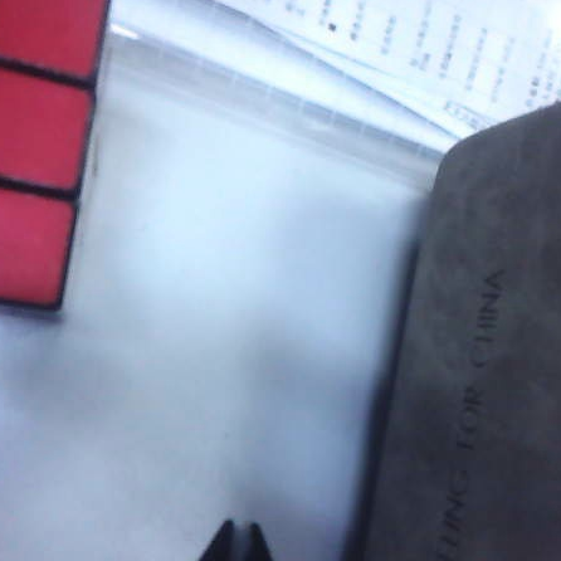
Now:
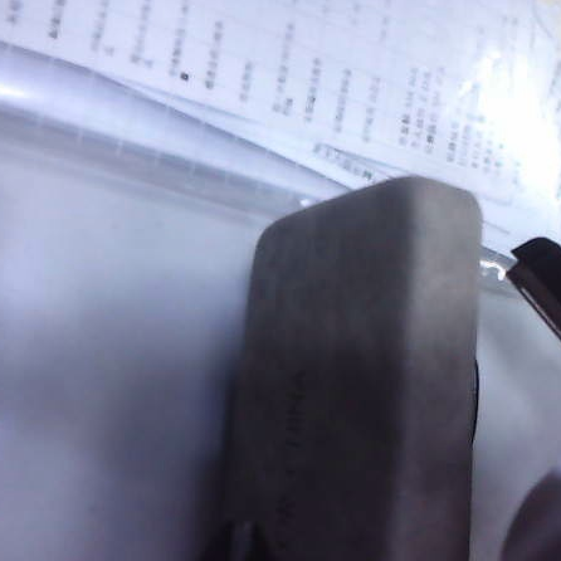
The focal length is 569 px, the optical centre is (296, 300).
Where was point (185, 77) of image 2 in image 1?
[333, 27]
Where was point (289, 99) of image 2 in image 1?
[427, 55]
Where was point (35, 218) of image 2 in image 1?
[188, 156]
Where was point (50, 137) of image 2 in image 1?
[206, 80]
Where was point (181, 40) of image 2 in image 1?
out of view
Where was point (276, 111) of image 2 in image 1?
[413, 66]
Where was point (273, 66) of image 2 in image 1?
[415, 20]
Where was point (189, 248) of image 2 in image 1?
[322, 196]
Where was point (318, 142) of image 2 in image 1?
[449, 100]
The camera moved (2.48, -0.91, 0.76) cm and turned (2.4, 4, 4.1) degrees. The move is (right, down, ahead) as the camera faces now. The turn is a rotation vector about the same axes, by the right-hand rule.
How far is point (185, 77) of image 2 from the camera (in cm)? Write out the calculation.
Same point in image 1: (333, 27)
Lens distortion: small
Without the rotation = (333, 27) rotated by (-2.4, -4, -4.1) degrees = (275, 55)
Parallax in x = 275 - 185 = 90 px
Pixels from centre = 275 - 296 = -21 px
Depth = (focal length · move right - pixels from centre · move ahead) / parallax = (569 · 2.48 - (-21) · 0.76) / 90 = (1411.12 - (-15.96)) / 90 = 1427.08 / 90 = 15.9 cm
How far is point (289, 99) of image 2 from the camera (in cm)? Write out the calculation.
Same point in image 1: (427, 55)
Lens distortion: small
Without the rotation = (427, 55) rotated by (-2.4, -4, -4.1) degrees = (368, 79)
Parallax in x = 368 - 289 = 79 px
Pixels from centre = 368 - 296 = 72 px
Depth = (focal length · move right - pixels from centre · move ahead) / parallax = (569 · 2.48 - 72 · 0.76) / 79 = (1411.12 - 54.72) / 79 = 1356.4 / 79 = 17.2 cm
